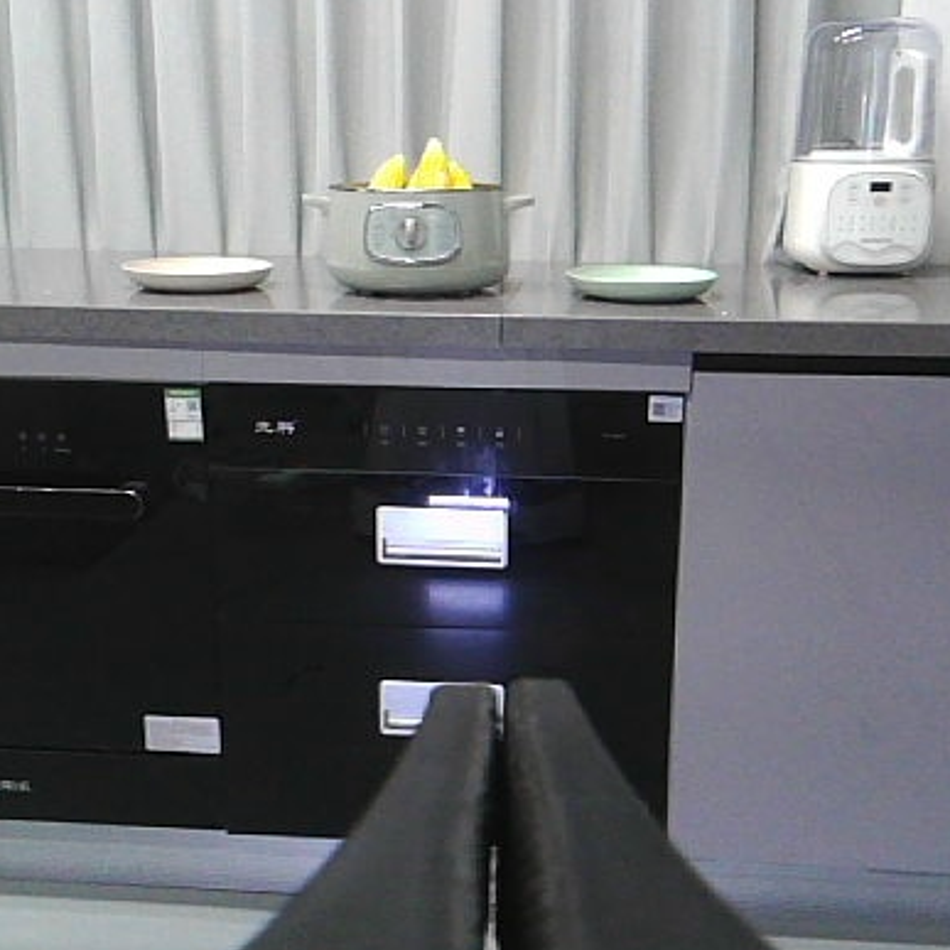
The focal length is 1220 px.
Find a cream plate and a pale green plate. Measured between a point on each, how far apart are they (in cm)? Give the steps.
Cream plate: pixel (200, 273), depth ~ 156.8 cm
Pale green plate: pixel (641, 283), depth ~ 150.3 cm
Difference across the image ~ 55.9 cm
Depth difference = 156.8 - 150.3 = 6.5 cm
Total distance = sqrt(difference across the image**2 + depth difference**2) = sqrt(55.9**2 + 6.5**2) = 56.3 cm
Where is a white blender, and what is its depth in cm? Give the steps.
Location: (862, 150)
Edges: (796, 143), (931, 149)
Apparent size = sqrt((931 - 796)**2 + (149 - 143)**2) = 135 px
Real size ~ 20.8 cm
Depth = focal length * real size / apparent size = 1220 * 20.8 / 135 = 188.0 cm
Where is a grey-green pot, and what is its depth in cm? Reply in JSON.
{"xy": [416, 239], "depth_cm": 149.8}
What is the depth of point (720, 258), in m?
1.998
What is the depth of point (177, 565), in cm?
155.3
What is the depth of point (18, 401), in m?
1.508
